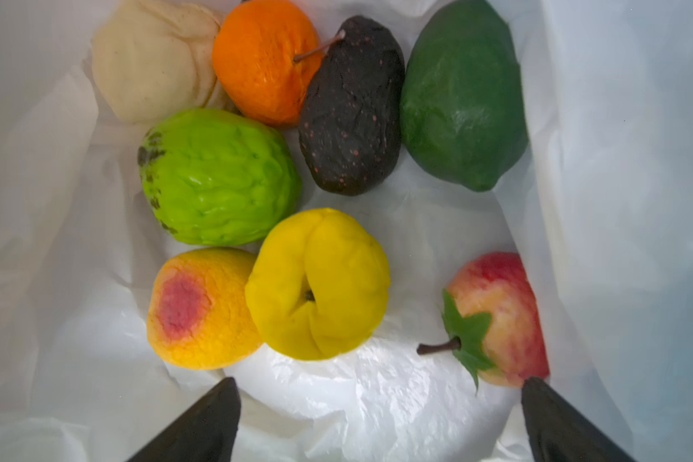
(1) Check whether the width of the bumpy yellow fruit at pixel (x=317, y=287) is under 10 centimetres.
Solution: Yep.
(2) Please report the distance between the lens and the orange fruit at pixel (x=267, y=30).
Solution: 14.1 centimetres.
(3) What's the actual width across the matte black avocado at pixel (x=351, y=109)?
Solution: 4.6 centimetres.
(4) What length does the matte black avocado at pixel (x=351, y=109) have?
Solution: 8.6 centimetres.
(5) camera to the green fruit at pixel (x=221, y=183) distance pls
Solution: 13.0 centimetres.
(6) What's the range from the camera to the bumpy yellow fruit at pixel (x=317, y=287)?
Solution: 12.1 centimetres.
